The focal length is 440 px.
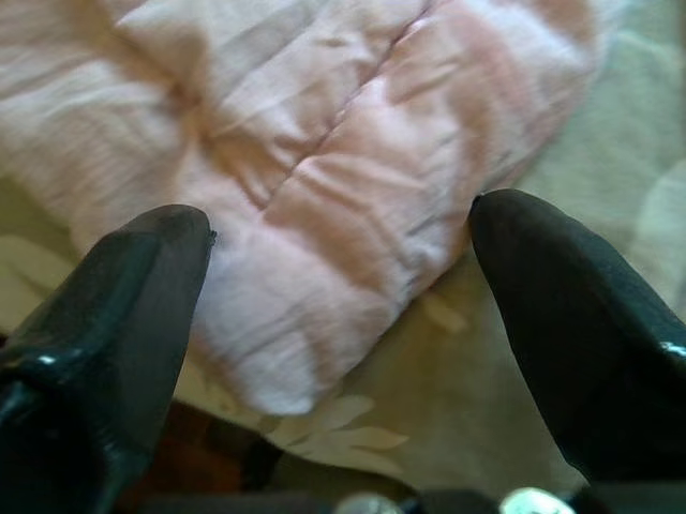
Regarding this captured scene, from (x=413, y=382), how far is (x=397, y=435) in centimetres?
1.6

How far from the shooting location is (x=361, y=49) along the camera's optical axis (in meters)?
0.098

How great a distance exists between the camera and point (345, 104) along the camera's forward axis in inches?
3.93

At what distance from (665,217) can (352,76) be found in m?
0.083

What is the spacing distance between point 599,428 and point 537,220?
36mm

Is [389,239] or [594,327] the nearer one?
[594,327]

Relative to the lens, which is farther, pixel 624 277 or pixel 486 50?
pixel 486 50

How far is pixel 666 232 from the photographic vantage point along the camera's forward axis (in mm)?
102

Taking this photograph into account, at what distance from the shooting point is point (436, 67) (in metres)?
0.097

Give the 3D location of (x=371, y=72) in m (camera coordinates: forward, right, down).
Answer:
(0.101, 0.008, -0.043)

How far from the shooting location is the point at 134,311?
6.2 cm

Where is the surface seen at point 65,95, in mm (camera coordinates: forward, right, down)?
(96, -61, -35)

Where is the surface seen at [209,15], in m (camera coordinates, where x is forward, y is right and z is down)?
(0.091, -0.027, -0.051)

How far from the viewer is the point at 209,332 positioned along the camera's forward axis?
9.8 centimetres

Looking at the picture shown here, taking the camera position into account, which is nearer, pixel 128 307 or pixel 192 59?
pixel 128 307

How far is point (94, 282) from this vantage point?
6.3 cm

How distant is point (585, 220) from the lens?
10.5 centimetres

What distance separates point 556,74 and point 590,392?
7.2cm

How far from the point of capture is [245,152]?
99 mm

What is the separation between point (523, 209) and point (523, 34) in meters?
0.044

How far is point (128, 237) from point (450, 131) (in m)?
0.071
